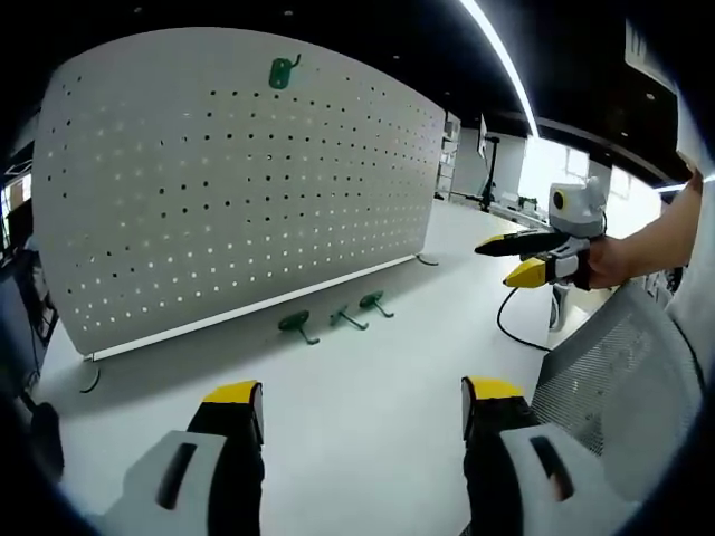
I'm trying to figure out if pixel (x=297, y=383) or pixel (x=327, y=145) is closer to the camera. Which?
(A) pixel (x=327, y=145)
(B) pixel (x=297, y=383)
(B)
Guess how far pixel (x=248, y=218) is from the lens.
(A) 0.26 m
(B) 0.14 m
(A)
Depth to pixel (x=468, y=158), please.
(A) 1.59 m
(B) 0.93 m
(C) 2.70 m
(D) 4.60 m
(D)
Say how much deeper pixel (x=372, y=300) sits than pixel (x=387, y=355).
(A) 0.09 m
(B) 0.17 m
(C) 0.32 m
(A)
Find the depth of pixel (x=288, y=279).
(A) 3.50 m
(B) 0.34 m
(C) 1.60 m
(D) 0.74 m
(B)
